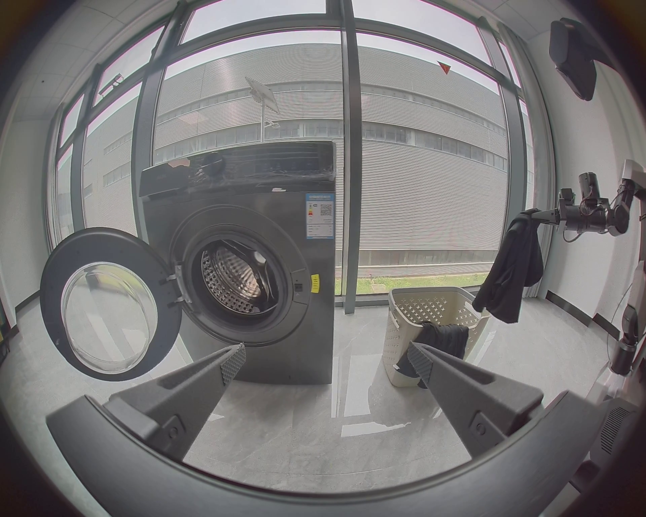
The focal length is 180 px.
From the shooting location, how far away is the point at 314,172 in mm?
365

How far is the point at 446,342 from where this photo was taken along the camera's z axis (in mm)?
435

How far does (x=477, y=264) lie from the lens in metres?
1.19

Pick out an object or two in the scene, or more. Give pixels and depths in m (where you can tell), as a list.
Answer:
- drum (232, 272)
- washing machine (270, 203): 0.392 m

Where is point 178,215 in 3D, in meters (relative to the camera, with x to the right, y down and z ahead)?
(-0.398, -0.119, 0.388)

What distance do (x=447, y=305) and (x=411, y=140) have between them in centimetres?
96.7

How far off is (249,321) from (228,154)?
497 mm

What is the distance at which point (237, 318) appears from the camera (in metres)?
0.55

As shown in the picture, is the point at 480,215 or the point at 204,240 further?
the point at 480,215

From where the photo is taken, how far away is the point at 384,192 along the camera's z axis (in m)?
1.00

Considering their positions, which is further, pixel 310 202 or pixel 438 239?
pixel 438 239

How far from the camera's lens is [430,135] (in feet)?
2.84

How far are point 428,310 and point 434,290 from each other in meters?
0.10

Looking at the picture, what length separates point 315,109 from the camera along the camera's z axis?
32.87 inches

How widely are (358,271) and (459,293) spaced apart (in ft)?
2.10

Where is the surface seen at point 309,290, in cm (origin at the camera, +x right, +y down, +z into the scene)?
(-3.9, 8.9, 47.2)

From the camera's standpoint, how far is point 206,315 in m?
0.50
